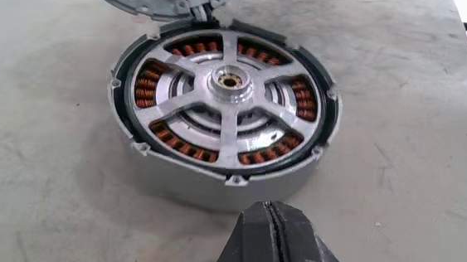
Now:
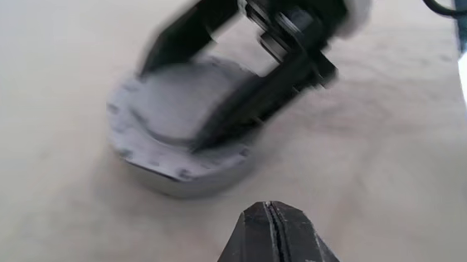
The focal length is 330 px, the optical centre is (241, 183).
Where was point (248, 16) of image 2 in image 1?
out of view
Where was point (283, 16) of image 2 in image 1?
out of view
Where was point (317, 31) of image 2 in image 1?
out of view
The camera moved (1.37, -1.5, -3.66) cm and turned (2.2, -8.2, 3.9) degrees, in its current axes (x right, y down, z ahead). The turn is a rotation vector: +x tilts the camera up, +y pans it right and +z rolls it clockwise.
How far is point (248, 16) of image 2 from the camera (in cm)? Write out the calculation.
Same point in image 1: out of view, so can't triangulate
Estimated depth: about 18.6 cm
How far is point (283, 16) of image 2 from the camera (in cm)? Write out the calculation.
Same point in image 1: out of view, so can't triangulate
Estimated depth: about 15.3 cm
